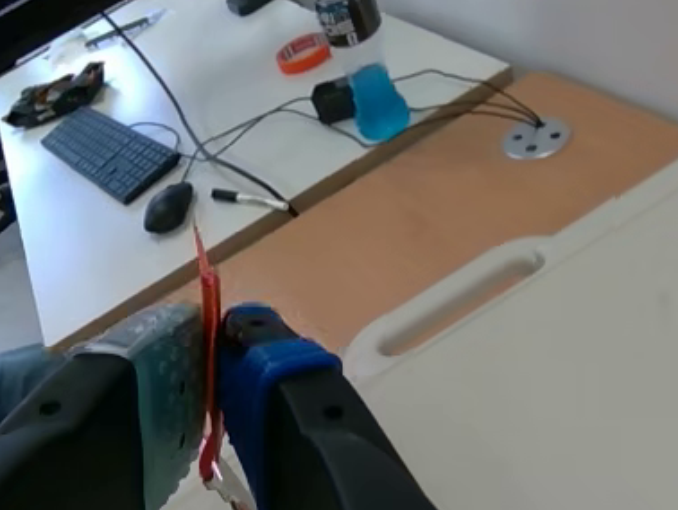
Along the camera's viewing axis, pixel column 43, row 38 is 1.170 meters out.
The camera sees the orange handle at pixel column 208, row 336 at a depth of 0.125 meters.
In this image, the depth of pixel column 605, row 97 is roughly 0.844 meters.
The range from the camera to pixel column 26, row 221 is 1.104 meters.
